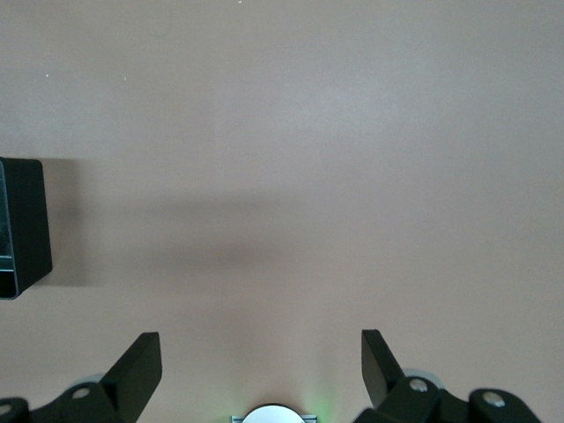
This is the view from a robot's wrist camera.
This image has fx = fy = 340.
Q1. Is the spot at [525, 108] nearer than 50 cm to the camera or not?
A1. no

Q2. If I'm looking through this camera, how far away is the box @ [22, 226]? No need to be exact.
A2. about 57 cm

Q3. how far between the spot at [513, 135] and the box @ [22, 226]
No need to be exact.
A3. about 88 cm

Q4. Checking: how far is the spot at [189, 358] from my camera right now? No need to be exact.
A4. about 71 cm

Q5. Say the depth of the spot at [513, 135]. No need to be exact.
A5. about 61 cm

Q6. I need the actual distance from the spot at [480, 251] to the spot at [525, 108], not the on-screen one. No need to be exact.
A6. about 27 cm

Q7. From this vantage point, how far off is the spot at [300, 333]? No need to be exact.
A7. about 69 cm

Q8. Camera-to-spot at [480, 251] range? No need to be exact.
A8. about 65 cm

